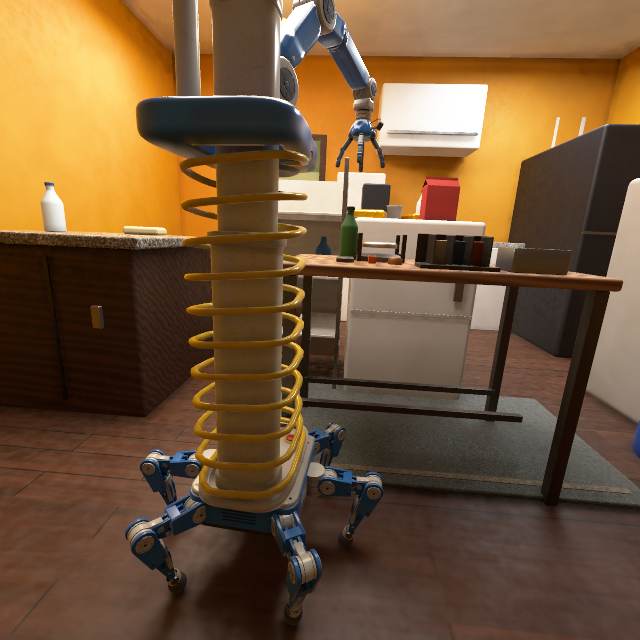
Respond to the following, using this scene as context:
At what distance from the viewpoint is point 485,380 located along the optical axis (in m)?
2.409

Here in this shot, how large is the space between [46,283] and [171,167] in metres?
2.810

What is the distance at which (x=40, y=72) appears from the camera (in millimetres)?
2196

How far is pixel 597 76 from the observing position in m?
3.500

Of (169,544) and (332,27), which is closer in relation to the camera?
(332,27)

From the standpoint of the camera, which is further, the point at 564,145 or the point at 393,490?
the point at 564,145

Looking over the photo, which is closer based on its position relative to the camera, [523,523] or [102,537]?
[102,537]

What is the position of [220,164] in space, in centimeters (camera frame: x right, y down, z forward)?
(-21.2, -33.1, 72.4)

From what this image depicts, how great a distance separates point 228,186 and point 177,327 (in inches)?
57.81

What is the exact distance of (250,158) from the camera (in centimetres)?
65.1

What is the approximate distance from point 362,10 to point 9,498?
3.952 metres

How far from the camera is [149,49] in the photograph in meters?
3.334

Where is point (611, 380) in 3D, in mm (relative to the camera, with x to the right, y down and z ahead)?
(1753, 364, 2045)

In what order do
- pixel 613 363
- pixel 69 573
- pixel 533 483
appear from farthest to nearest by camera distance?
pixel 613 363 > pixel 533 483 > pixel 69 573

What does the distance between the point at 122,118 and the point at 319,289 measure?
2365 millimetres

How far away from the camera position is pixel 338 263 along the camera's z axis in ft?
3.914

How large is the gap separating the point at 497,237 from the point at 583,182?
4.000 feet

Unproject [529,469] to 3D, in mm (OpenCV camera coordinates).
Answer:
(881, 629, 1431)

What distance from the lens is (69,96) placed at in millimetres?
2431

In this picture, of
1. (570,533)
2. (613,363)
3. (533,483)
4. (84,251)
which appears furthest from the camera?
(613,363)

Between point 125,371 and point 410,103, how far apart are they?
3.432 m

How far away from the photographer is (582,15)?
2.834 meters

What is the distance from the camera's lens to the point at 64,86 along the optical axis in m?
2.384
